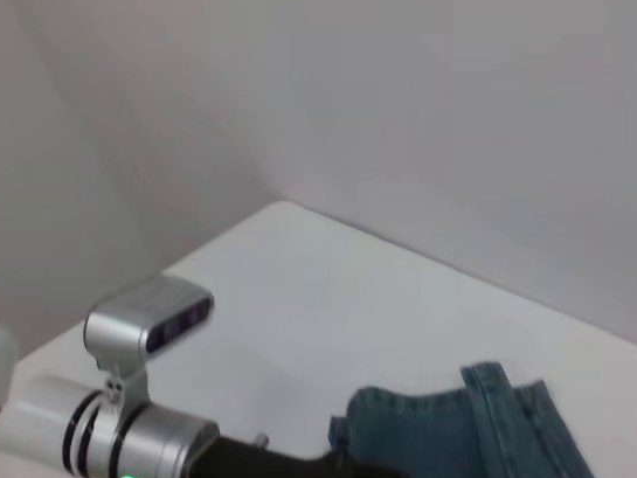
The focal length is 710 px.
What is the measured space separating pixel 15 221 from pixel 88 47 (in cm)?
45.7

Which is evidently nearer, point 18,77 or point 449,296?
point 449,296

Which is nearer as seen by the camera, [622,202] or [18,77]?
[622,202]

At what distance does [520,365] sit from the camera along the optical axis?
0.612 m

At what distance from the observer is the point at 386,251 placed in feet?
2.710

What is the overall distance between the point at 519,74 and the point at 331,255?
0.390 metres

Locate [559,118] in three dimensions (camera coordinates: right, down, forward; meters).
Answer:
(0.173, -0.086, 0.514)

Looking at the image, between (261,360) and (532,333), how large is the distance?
0.271 metres

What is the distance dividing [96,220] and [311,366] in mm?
1050

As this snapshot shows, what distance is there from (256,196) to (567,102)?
624 millimetres

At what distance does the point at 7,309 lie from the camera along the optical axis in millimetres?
1557

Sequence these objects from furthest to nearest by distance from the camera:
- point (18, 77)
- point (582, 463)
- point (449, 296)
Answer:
point (18, 77)
point (449, 296)
point (582, 463)

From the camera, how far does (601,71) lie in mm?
464

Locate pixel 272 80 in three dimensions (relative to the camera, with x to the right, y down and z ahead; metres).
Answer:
(-0.052, -0.182, 0.812)

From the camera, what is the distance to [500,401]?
58.2 centimetres

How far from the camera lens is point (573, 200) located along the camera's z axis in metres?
0.552

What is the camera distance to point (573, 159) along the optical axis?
20.74 inches

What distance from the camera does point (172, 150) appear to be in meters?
1.229

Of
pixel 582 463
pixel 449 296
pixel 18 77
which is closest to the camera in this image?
pixel 582 463

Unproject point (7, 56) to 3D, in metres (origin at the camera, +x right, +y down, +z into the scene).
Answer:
(-0.605, -0.355, 1.387)

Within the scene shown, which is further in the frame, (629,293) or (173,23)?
(173,23)

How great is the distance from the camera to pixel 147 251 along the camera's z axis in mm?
1731

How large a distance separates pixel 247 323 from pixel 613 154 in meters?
0.443
